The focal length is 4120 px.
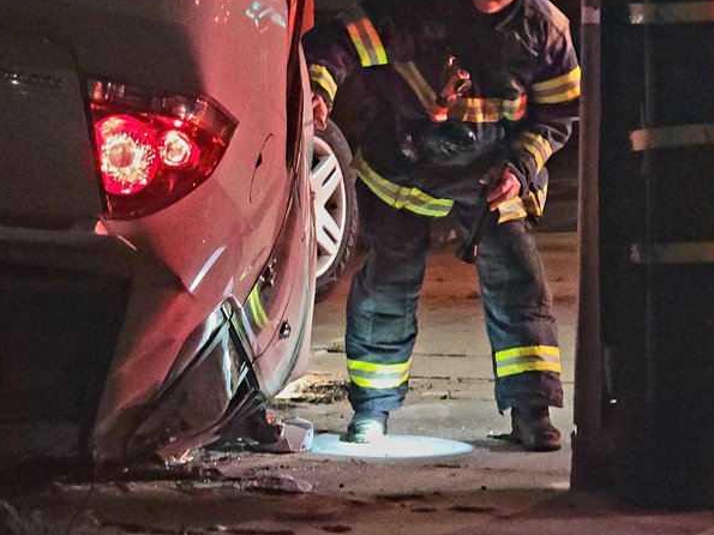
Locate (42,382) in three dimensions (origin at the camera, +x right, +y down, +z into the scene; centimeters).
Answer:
(-80, 29, 1041)

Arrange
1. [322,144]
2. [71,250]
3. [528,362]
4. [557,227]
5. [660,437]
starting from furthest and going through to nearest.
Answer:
[557,227] → [322,144] → [528,362] → [660,437] → [71,250]

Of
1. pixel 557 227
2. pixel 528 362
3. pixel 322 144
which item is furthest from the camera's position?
pixel 557 227

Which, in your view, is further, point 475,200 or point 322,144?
point 322,144

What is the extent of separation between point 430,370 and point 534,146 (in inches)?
173

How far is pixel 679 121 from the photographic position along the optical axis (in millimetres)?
12059

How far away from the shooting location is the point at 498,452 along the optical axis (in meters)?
14.4

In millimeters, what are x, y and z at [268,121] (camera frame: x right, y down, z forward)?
(-232, -381, 10758)

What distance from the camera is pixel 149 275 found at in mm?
10056

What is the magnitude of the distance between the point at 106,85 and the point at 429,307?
13.3 meters

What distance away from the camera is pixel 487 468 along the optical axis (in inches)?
540

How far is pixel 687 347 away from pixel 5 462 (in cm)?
202

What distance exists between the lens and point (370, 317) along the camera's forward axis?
48.7ft

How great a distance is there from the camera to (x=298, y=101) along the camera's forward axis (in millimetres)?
11635

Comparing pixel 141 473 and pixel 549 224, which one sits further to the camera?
pixel 549 224

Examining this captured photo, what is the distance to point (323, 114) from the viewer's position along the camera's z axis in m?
13.9

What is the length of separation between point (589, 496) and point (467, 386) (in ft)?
15.6

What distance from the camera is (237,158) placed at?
407 inches

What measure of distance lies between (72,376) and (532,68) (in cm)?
408

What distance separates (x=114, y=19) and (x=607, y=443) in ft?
11.1

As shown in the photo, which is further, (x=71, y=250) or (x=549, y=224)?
(x=549, y=224)

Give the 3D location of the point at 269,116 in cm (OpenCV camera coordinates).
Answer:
(-23, -39, 1077)

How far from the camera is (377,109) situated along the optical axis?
14.5 m
